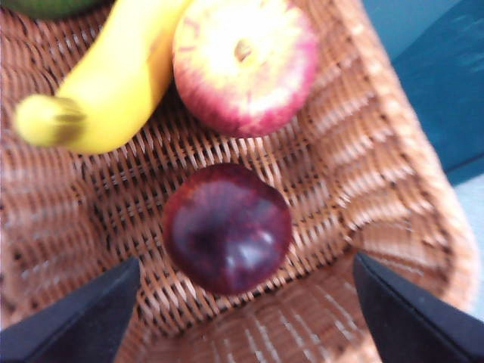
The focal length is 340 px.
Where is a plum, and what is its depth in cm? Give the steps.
Location: (226, 228)
Endpoints: (182, 183), (273, 274)
Size in the image = sqrt((273 - 182)^2 + (274 - 183)^2) = 129 px
Physical size ≈ 5.6 cm
Depth = focal length * physical size / size in the image = 340 * 5.6 / 129 = 14.8 cm
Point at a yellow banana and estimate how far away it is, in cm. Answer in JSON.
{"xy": [106, 84], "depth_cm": 14.4}
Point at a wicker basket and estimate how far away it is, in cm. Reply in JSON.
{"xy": [393, 173], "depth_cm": 16.9}
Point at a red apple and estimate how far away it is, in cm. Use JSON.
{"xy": [243, 63], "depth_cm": 14.8}
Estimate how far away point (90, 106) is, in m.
0.132
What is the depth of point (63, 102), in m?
0.115
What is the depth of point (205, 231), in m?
0.138
